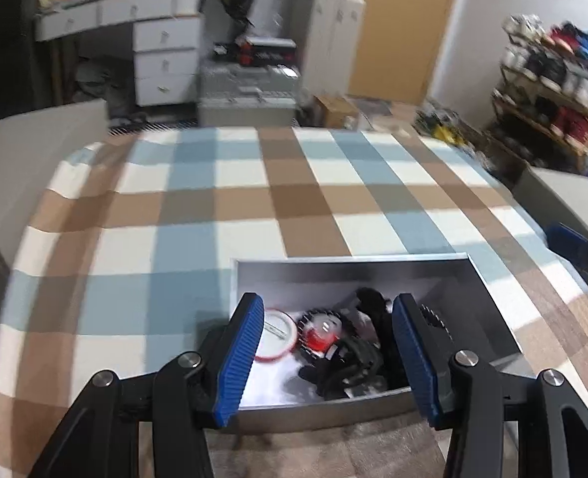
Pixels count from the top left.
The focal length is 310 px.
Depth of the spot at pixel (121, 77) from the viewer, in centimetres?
Approximately 138.5 centimeters

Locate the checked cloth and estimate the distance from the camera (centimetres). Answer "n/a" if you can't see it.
(238, 204), 33.1 centimeters

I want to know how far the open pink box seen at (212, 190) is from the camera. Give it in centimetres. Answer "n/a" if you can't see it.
n/a

